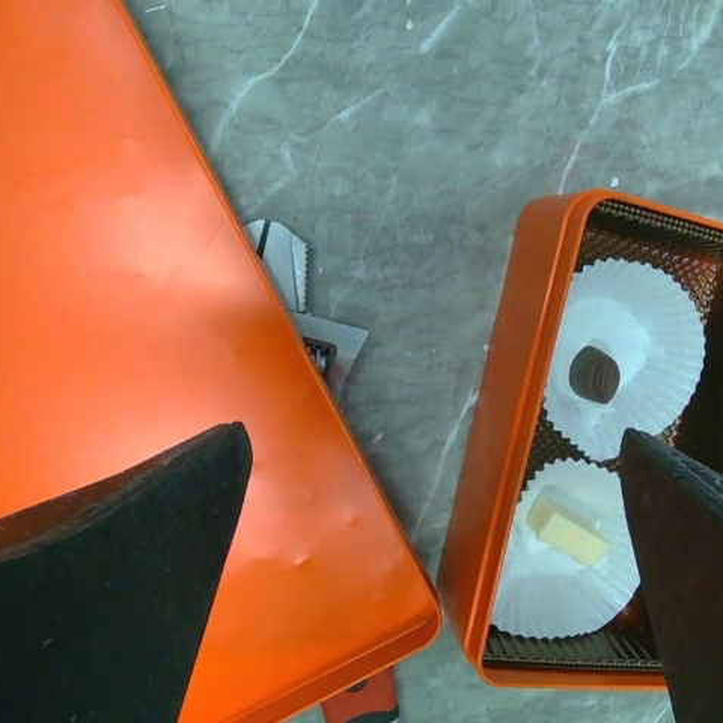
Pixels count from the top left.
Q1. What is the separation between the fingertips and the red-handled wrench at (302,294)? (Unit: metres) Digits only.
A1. 0.129

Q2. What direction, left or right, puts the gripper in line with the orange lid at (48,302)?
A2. left

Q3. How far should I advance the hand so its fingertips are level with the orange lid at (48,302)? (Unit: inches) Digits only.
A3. 3.4

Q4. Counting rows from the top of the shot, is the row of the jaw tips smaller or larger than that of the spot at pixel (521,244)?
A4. larger

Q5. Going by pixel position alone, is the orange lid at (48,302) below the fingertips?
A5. no

